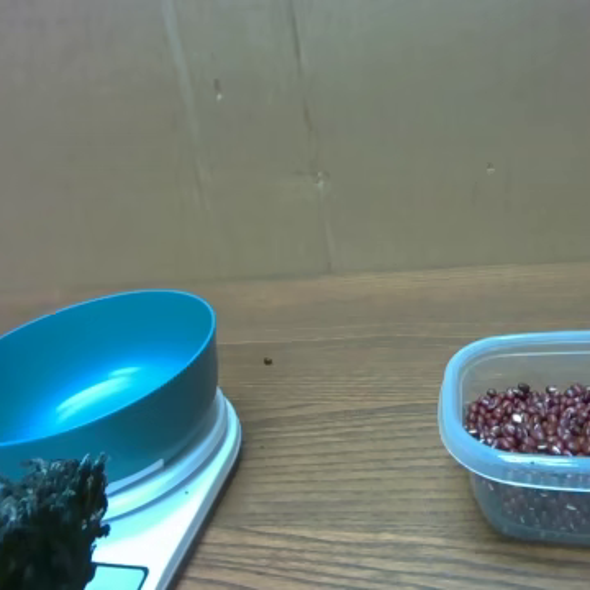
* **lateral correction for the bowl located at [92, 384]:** left
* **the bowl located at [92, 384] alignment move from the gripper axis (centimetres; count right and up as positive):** (-20.6, -15.5)
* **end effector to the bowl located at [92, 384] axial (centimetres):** 25.8
